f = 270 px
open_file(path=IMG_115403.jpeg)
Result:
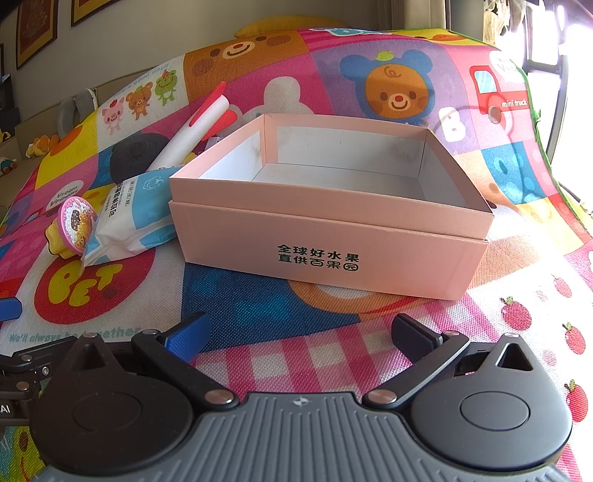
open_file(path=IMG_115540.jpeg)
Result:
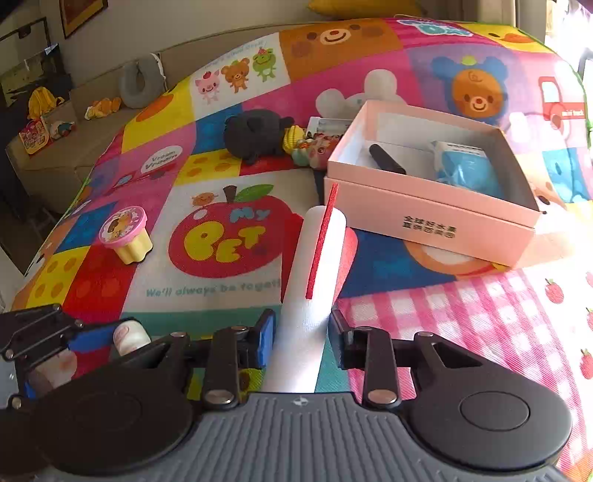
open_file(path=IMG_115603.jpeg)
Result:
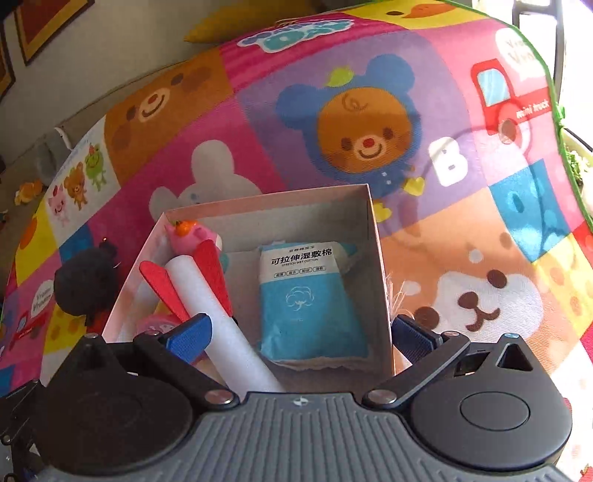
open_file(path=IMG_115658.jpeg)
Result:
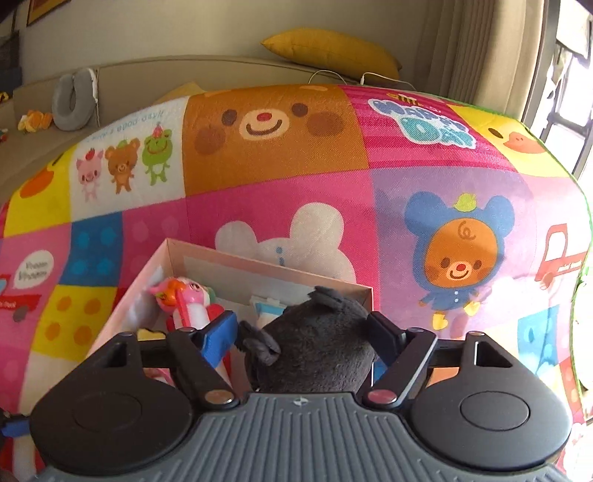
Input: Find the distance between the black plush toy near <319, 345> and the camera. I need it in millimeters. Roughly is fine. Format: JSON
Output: {"estimate_mm": 121}
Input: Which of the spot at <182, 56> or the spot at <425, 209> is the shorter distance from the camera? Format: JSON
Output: {"estimate": "spot at <425, 209>"}
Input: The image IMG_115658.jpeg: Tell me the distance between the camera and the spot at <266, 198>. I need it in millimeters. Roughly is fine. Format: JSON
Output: {"estimate_mm": 267}
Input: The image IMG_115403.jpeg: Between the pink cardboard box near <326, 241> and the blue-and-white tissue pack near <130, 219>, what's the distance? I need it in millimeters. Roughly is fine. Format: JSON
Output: {"estimate_mm": 146}
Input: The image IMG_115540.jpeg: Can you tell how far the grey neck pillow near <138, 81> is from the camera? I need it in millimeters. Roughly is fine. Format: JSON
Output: {"estimate_mm": 1075}
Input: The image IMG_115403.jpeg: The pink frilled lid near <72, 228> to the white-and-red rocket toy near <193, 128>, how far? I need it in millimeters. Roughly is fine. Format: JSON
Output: {"estimate_mm": 178}
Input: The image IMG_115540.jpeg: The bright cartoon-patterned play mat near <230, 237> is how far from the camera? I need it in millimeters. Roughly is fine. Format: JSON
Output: {"estimate_mm": 270}
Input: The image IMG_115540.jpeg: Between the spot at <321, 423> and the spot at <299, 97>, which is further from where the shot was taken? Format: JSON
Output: {"estimate": "spot at <299, 97>"}
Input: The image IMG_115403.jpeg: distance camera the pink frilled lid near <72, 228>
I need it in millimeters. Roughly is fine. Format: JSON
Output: {"estimate_mm": 178}
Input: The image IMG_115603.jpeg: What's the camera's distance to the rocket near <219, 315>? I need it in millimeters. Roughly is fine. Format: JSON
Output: {"estimate_mm": 159}
